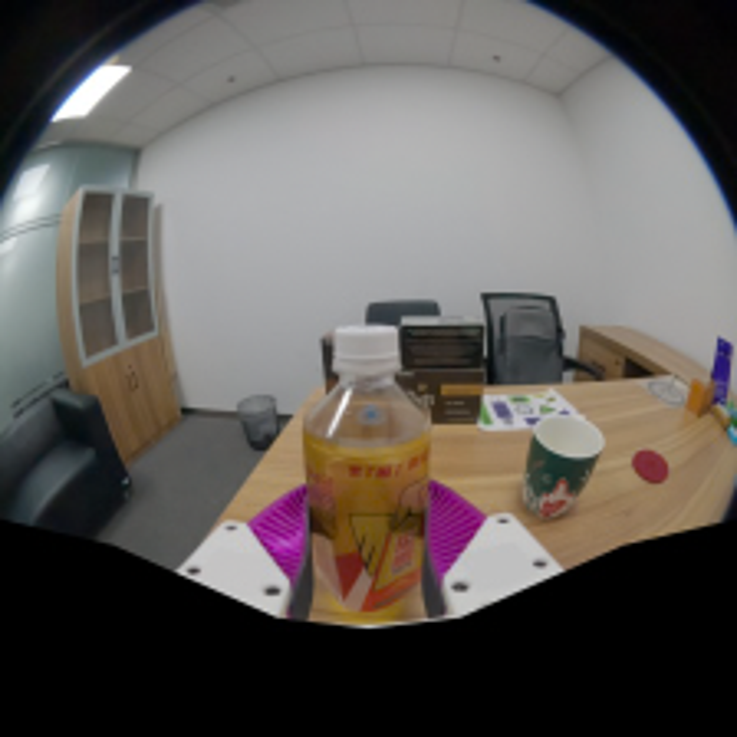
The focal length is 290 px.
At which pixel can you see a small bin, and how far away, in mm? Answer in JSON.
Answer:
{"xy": [258, 419], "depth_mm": 1617}

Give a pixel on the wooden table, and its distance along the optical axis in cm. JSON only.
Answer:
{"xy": [495, 462], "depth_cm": 35.4}

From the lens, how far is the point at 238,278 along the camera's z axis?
1655mm

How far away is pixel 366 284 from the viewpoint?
62.50 inches

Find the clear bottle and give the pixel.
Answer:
[370, 495]

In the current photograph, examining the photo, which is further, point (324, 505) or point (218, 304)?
point (218, 304)

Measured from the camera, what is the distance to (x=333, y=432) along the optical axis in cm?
9.8

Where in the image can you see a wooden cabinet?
(123, 314)

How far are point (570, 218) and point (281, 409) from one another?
2329mm

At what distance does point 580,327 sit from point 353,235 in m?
1.373

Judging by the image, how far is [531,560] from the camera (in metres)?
0.061

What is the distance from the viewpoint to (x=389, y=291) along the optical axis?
158.6cm

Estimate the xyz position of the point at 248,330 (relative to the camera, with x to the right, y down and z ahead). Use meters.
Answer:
(-0.803, -0.239, 1.769)

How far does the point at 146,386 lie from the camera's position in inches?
62.69

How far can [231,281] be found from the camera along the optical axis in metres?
1.669

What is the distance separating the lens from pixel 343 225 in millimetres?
1485

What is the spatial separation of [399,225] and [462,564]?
1.625 meters

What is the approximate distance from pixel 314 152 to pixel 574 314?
188.7 cm

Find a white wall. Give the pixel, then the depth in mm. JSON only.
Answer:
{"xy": [363, 199], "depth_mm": 1419}

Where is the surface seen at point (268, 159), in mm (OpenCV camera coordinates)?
(-642, -1303, 1363)

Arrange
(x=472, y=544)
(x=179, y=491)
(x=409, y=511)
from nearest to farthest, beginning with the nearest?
(x=472, y=544) → (x=409, y=511) → (x=179, y=491)

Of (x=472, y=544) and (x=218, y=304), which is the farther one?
(x=218, y=304)
